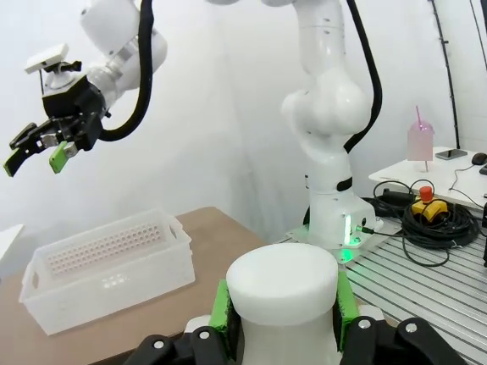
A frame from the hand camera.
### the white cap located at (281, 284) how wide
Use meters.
Around 0.046 m, I'd say.

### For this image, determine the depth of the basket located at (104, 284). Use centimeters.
About 38.2 cm from the camera.

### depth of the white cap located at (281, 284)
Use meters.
Somewhere near 0.121 m.

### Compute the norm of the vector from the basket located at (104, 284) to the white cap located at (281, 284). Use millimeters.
Somewhere around 362 mm.

